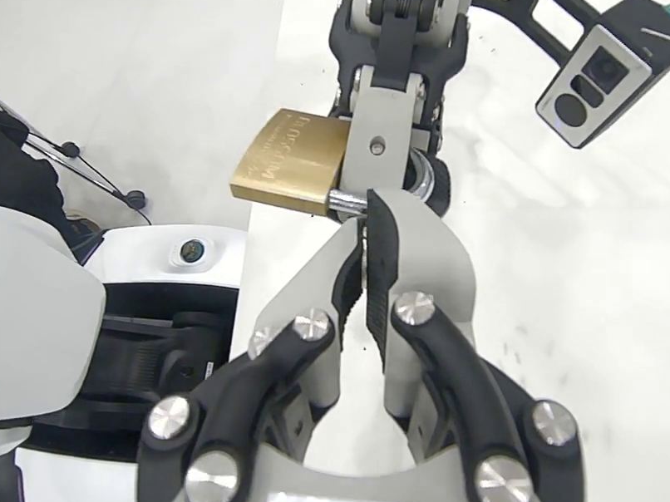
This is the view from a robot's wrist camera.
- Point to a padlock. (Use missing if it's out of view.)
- 286,166
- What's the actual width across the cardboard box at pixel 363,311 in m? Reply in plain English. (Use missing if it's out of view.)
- missing
